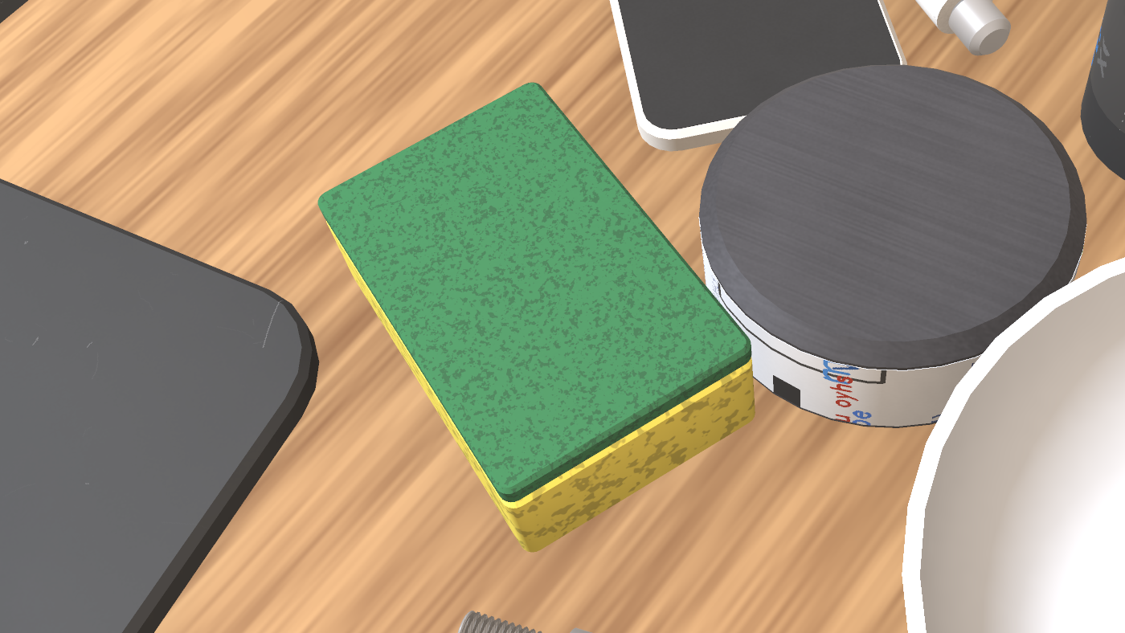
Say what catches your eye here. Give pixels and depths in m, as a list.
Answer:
- sponge [542, 312]: 0.302 m

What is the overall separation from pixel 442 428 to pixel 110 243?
108 millimetres

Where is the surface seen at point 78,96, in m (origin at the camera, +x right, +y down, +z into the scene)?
(-0.146, -0.066, 0.409)

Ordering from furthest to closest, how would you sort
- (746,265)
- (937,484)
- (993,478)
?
1. (746,265)
2. (993,478)
3. (937,484)

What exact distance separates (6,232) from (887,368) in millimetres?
238

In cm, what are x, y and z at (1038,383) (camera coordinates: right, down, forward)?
(9.5, 1.3, 27.1)

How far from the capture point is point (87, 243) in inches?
14.32

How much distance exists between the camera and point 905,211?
30.0cm

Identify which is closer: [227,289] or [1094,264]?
[1094,264]

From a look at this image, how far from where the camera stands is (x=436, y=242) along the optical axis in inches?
12.46

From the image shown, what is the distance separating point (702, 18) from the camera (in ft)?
1.238

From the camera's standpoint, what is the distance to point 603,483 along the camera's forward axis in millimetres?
298

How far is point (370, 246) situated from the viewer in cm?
31.9

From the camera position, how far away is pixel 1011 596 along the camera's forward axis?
0.271m

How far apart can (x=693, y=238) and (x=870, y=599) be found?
0.104m

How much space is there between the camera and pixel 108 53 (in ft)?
1.369

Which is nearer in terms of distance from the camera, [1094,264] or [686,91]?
[1094,264]
